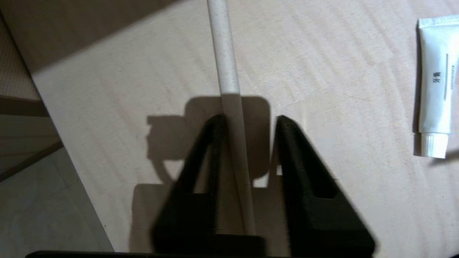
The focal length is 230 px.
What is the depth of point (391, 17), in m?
0.129
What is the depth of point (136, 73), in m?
0.141
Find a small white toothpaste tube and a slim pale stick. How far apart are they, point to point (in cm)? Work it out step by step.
Small white toothpaste tube: at (435, 79), depth: about 12.7 cm
Slim pale stick: at (224, 53), depth: about 13.6 cm
Difference in the image plane: about 11.8 cm
Depth difference = 13.6 - 12.7 = 0.9 cm
Total distance = sqrt(difference in the image plane^2 + depth difference^2) = sqrt(11.8^2 + 0.9^2) = 11.8 cm
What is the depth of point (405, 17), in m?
0.129
